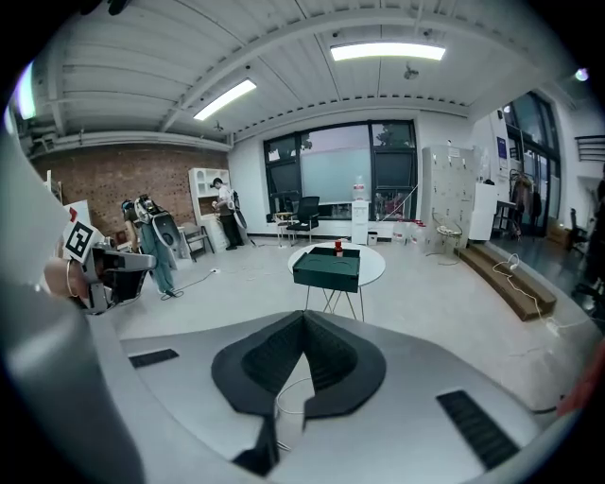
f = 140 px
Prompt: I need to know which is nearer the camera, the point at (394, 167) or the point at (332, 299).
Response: the point at (332, 299)

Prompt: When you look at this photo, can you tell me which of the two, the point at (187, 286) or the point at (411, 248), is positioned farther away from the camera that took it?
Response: the point at (411, 248)

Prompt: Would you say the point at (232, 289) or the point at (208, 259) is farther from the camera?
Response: the point at (208, 259)

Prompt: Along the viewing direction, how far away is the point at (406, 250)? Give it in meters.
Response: 2.28 metres

